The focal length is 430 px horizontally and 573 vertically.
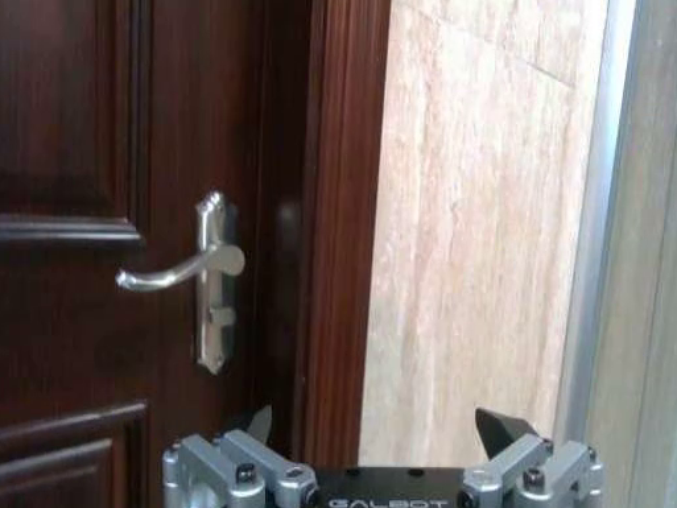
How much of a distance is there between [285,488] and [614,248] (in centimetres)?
77.5

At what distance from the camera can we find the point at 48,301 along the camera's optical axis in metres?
0.406

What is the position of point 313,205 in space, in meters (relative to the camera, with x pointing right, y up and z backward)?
(-0.024, 0.036, -0.429)

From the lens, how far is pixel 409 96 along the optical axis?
0.490 metres

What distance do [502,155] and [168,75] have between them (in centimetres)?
42.6

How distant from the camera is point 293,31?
0.450 meters

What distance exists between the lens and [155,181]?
1.464ft

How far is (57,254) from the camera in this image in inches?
15.98

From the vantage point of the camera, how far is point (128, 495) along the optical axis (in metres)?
0.460

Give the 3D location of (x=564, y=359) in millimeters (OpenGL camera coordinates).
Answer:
(406, -142, -757)

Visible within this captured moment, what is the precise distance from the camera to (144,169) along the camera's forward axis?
17.33 inches

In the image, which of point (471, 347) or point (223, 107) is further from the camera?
point (471, 347)

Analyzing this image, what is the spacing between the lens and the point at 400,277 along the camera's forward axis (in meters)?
0.510

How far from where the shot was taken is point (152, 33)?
432 millimetres

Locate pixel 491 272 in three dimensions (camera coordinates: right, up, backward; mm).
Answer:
(218, -20, -609)

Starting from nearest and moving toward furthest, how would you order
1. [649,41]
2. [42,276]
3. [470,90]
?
[42,276], [470,90], [649,41]

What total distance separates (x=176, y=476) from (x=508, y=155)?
1.838ft

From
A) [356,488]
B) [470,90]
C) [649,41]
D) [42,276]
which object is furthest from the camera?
[649,41]

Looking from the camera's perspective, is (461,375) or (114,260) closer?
(114,260)

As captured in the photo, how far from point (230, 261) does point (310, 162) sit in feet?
0.372

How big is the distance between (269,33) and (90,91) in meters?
0.182

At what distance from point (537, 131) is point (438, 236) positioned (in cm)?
23.2

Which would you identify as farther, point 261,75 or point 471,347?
point 471,347
